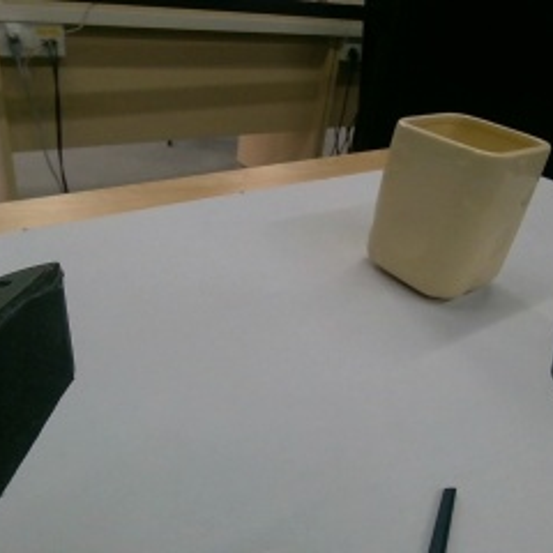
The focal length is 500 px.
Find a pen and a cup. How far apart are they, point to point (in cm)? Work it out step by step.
Pen: pixel (441, 526), depth: about 20.8 cm
Cup: pixel (466, 164), depth: about 30.6 cm
Difference across the image: about 18.1 cm
Depth difference = 30.6 - 20.8 = 9.8 cm
Straight-line distance = sqrt(difference across the image^2 + depth difference^2) = sqrt(18.1^2 + 9.8^2) = 20.6 cm
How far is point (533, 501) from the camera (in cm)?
22.6
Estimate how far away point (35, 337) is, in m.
0.082
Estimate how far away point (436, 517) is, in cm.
21.4
